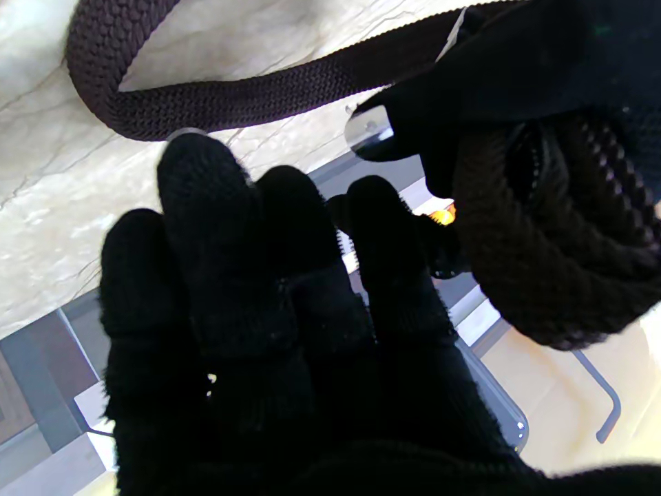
please estimate depth for the spot at (289, 45)
249 millimetres
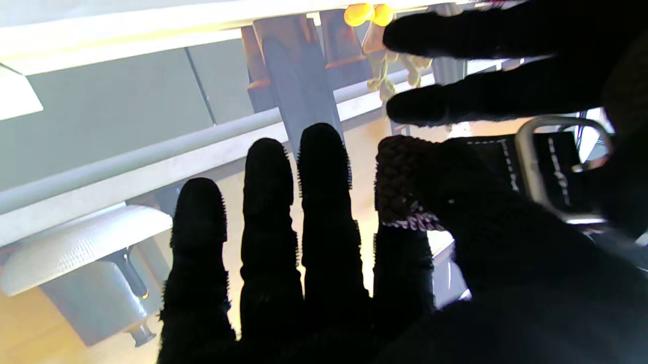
please estimate depth for the spot at (209, 66)
308 millimetres
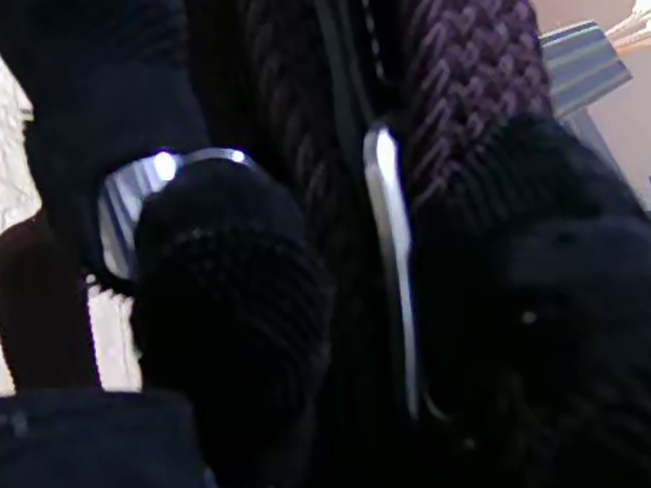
please estimate depth for the spot at (20, 102)
436 millimetres
